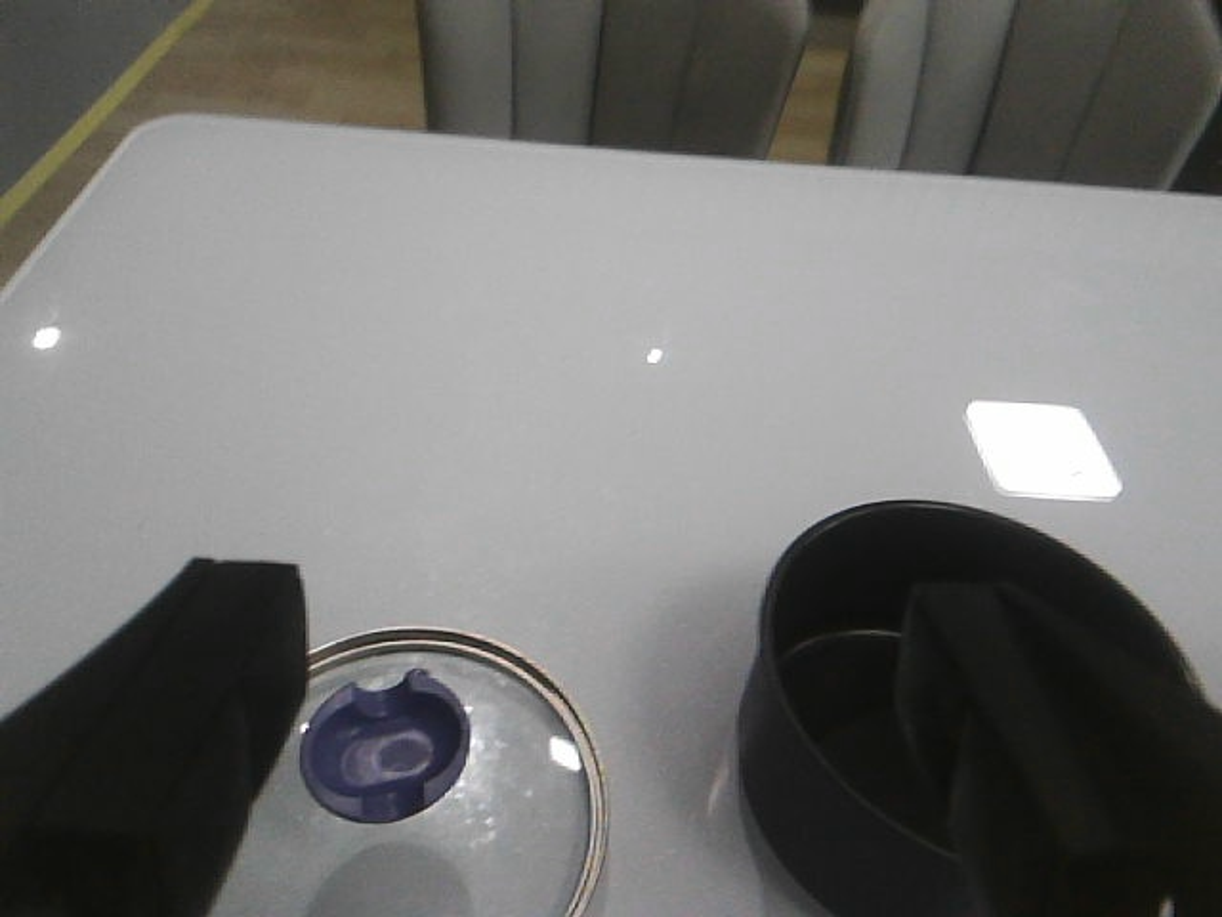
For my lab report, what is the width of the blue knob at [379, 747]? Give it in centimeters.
6.0 centimeters
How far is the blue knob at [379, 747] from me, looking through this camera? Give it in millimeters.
352 millimeters
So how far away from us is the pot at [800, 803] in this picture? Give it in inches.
13.6 inches
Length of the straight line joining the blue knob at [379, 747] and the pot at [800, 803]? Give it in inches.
6.2 inches
